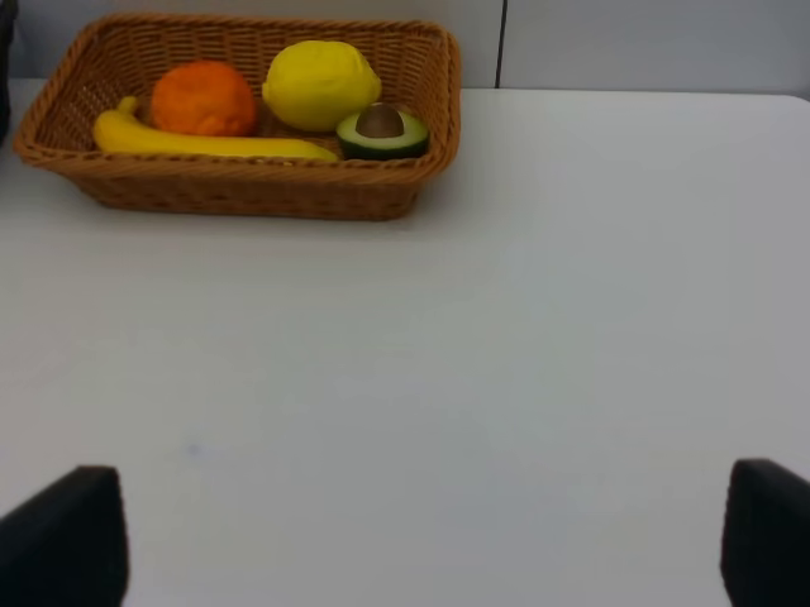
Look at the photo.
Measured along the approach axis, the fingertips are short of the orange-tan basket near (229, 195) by 41.5 centimeters.
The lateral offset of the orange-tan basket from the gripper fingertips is 12.2 centimeters left.
